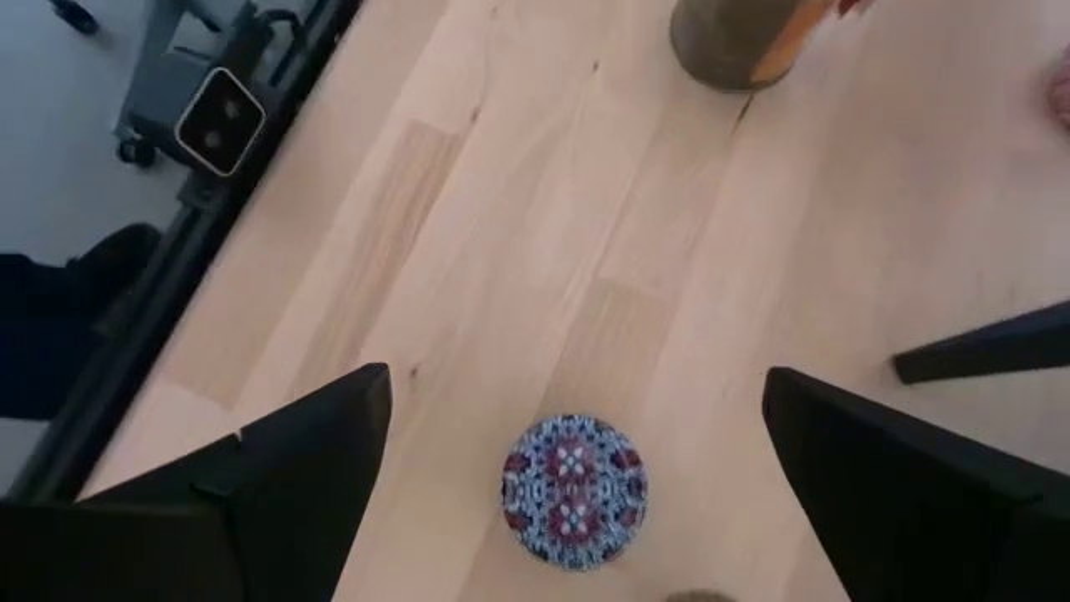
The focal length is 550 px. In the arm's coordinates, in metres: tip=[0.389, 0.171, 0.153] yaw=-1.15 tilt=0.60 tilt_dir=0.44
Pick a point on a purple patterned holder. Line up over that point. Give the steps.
Purple patterned holder: at (574, 485)
Going straight down, the gripper lands at: (559, 414)
Error right in the picture ≈ 0.006 m
Error up in the picture ≈ -0.029 m
Picture right, in the arm's axes = (cos(yaw), sin(yaw)) = (cos(-1.15), sin(-1.15)) = (0.408, -0.913)
Picture up, in the arm's axes = (-sin(yaw), cos(yaw)) = (0.913, 0.408)
Move = error right × picture right + error up × picture up = 0.006 × (0.408, -0.913) + (-0.029) × (0.913, 0.408) = (-0.024, -0.017) m
Target = tip + move = (0.389, 0.171) + (-0.024, -0.017) = (0.365, 0.154) m
Length of the move = √((-0.024)² + (-0.017)²) = 0.029 m
Lined up already (within 0.02 m)? 0.029 ≥ 0.02, so no
